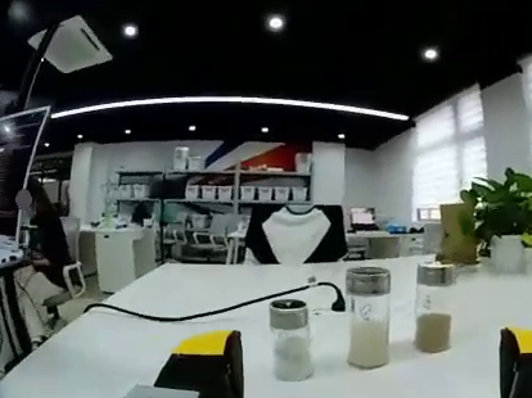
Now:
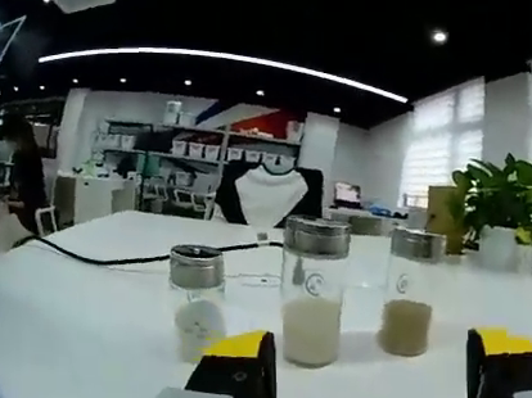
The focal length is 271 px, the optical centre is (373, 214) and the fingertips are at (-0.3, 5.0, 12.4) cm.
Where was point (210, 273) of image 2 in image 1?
[301, 318]
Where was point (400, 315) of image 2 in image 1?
[428, 324]
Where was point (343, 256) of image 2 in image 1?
[387, 292]
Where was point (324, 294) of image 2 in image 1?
[373, 317]
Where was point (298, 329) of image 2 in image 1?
[359, 343]
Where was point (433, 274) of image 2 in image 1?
[450, 291]
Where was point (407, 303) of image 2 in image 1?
[433, 315]
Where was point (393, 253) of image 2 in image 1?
[419, 283]
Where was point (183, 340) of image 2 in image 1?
[280, 366]
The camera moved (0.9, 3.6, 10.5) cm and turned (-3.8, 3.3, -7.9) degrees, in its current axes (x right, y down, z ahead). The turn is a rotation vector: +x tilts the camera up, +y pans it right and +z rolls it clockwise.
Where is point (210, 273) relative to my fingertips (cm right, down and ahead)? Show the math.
Same point in image 1: (301, 318)
Lens distortion: too large to triangulate
Depth by eye: about 16.4 cm
Right of the camera: about -11.6 cm
Down from the camera: about 4.2 cm
Offset = (right, down, depth) - fingertips = (-11.6, 4.2, 16.4) - (-0.3, 5.0, 12.4) = (-11.3, -0.8, 4.0) cm
Would the fingertips close on that exact spot? no
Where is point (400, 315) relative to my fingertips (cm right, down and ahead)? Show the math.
Same point in image 1: (428, 324)
Lens distortion: small
Corrected for the turn = (428, 324) rotated by (3.8, -3.3, 7.9) degrees = (397, 308)
Shift in y = 308 - 315 = -7 px, too small to triangulate
Depth by eye: about 24.2 cm
Right of the camera: about 2.5 cm
Down from the camera: about 9.5 cm
Offset = (right, down, depth) - fingertips = (2.5, 9.5, 24.2) - (-0.3, 5.0, 12.4) = (2.8, 4.5, 11.8) cm
Would the fingertips close on that exact spot? no
